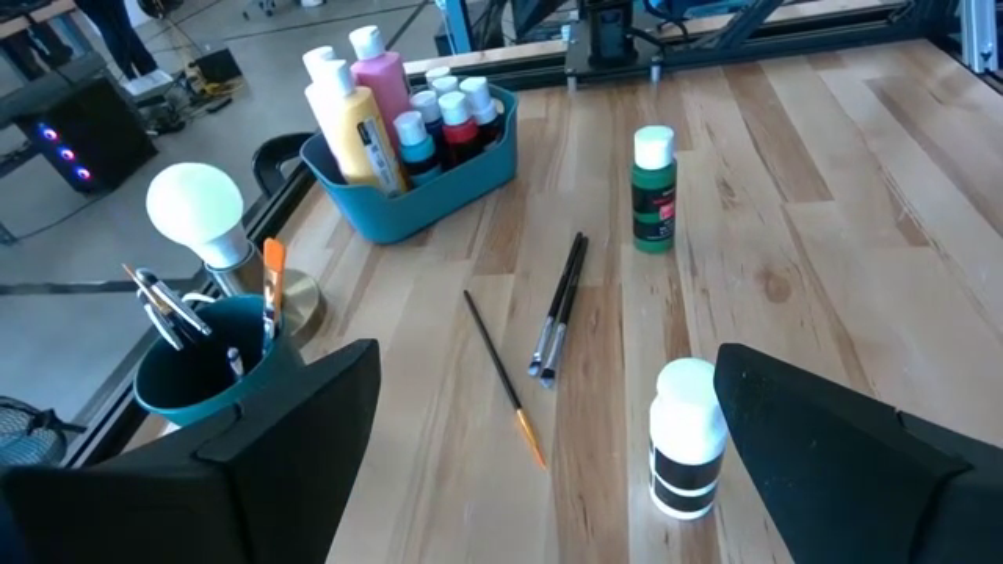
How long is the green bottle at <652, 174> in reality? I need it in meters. 0.102 metres
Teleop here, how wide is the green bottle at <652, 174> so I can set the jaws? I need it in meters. 0.031 metres
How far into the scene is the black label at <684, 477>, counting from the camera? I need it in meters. 0.232 metres
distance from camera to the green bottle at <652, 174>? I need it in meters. 0.368 metres
